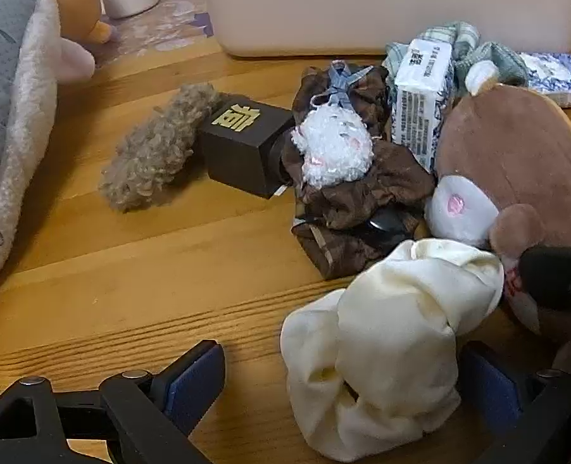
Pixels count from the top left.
ok so point x=20, y=382 and the cream scrunchie near x=389, y=347, which one is further away from the camera in this shot the cream scrunchie near x=389, y=347
What's the straight distance from point x=20, y=382 over to point x=201, y=297? 10.9 cm
How far do you reckon point x=109, y=314 is from the cream scrunchie near x=389, y=347? 13.1 cm
whats closer to the camera point x=360, y=75 or point x=364, y=223 point x=364, y=223
What is the depth value of point x=201, y=297? 19.8 cm
